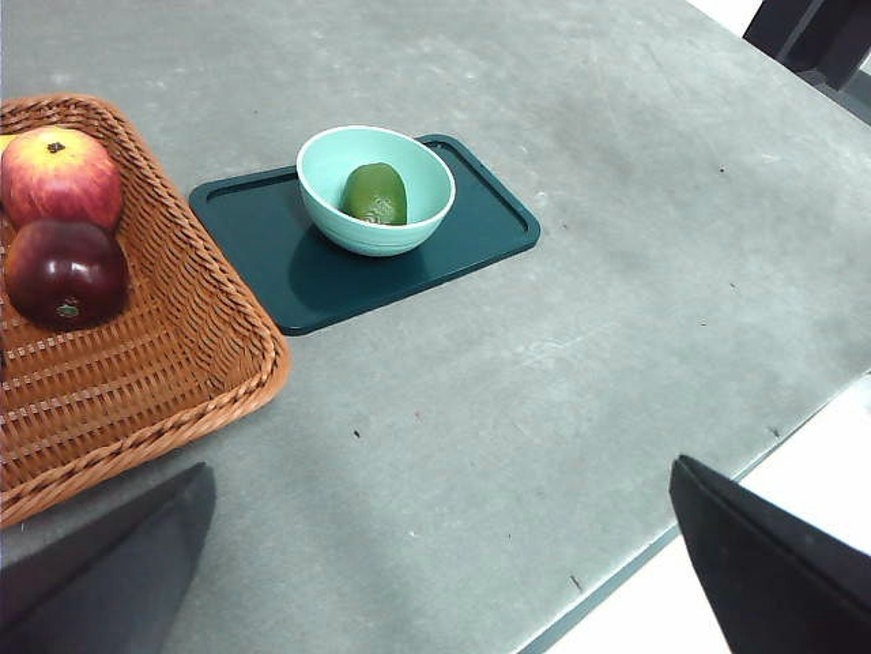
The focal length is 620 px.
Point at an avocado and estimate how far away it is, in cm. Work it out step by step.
Position in the image: (374, 194)
Opposite edges: (343, 194), (404, 194)
Span in the image = 404 - 343 = 61 px
Real span ≈ 4.7 cm
Distance from the camera = focal length × real span / span in the image = 620 × 4.7 / 61 = 47.8 cm
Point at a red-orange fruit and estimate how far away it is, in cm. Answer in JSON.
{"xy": [61, 173], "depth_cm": 37.4}
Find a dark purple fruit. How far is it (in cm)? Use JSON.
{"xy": [64, 269], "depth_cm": 34.7}
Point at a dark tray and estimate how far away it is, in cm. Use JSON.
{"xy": [464, 237], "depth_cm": 53.3}
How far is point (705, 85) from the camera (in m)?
0.85
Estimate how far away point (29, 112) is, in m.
0.42
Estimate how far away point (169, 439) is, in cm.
30.1
